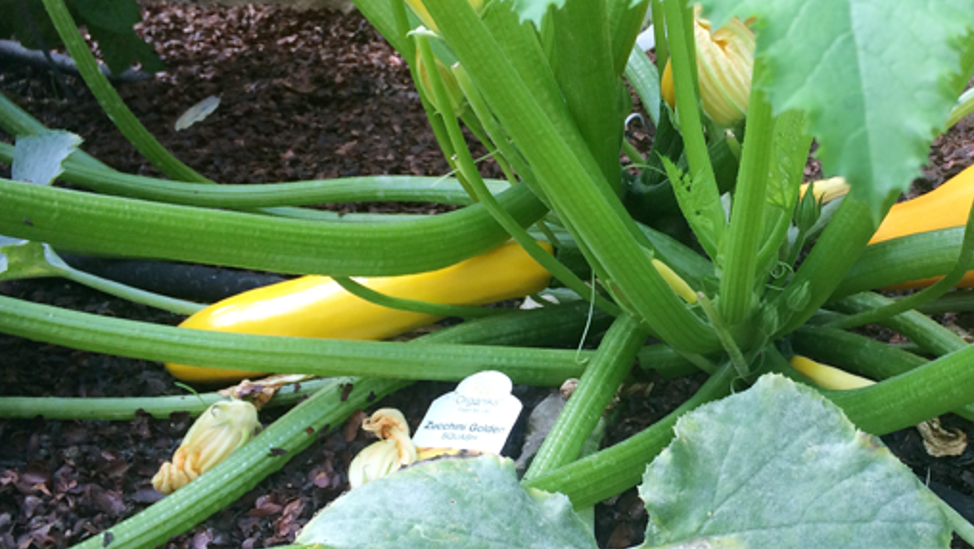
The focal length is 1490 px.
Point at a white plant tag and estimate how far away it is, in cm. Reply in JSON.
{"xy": [470, 417], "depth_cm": 78.9}
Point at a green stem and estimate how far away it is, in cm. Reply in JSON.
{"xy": [273, 452], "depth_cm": 80.8}
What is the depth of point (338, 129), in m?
1.198
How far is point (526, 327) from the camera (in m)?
0.873
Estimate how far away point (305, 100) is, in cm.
124.1
